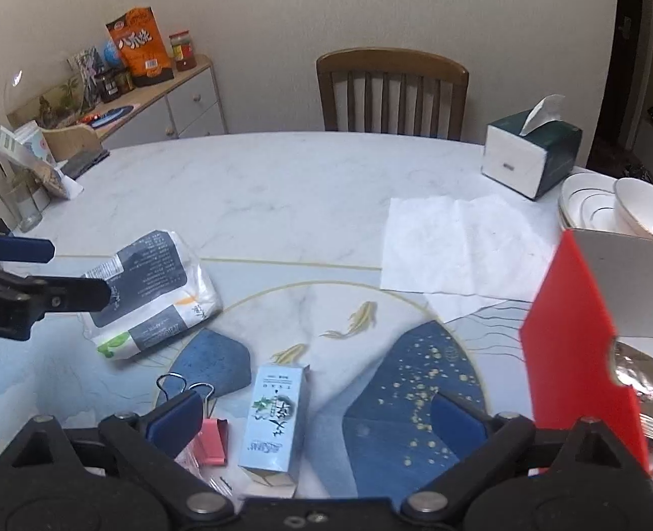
Question: What's the depth of the surface at x=483, y=138 in this frame? Reply in plain English.
Answer: 112.3 cm, roughly.

Question: What's the depth of the surface at x=121, y=269 in this frame? Reply in plain English.
Answer: 28.2 cm, roughly.

Question: What's the depth of the surface at x=267, y=8 in this frame? Reply in plain English.
Answer: 95.0 cm, roughly.

